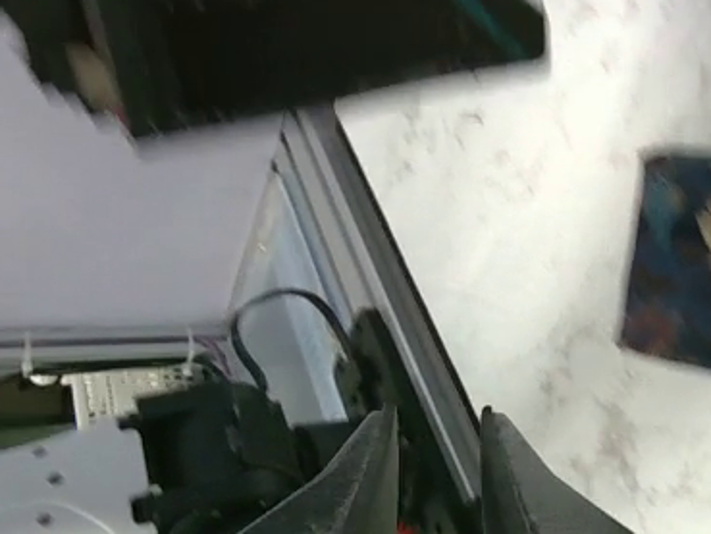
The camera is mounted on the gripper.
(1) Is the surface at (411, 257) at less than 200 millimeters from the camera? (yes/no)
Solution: no
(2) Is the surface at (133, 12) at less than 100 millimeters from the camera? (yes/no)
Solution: no
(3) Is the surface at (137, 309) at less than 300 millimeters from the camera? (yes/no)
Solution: no
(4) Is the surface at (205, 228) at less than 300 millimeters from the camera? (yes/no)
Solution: no
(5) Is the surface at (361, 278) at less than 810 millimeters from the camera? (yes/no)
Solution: yes
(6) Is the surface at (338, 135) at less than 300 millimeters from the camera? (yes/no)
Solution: no
